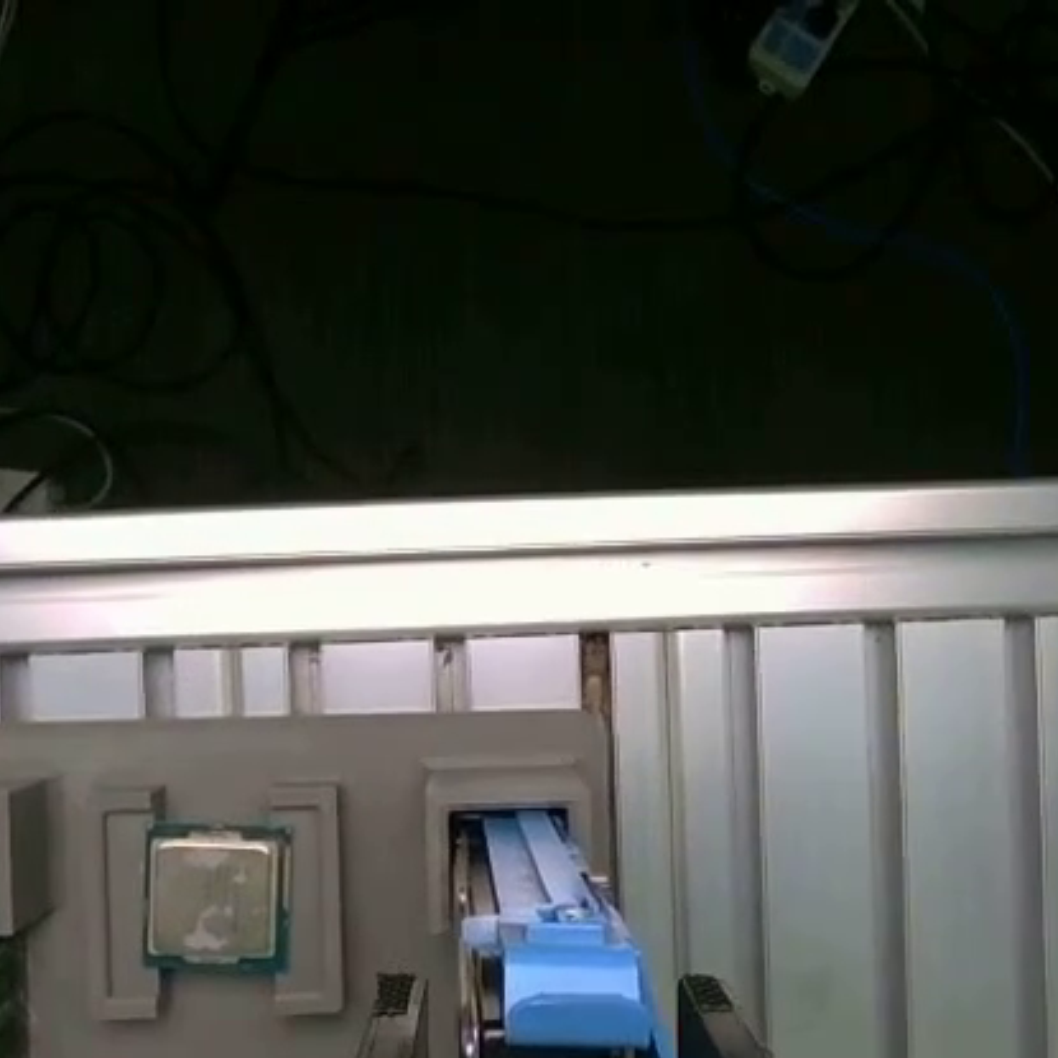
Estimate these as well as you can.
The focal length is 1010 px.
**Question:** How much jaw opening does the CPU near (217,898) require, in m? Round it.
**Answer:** 0.04 metres.

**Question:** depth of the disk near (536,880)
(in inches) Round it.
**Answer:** 7 inches.

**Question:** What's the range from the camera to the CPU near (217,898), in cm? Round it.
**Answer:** 25 centimetres.

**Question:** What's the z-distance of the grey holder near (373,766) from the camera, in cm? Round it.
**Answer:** 27 centimetres.

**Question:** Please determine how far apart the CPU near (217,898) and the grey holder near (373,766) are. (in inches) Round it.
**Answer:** 2 inches.

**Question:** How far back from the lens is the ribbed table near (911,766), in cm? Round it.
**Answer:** 28 centimetres.

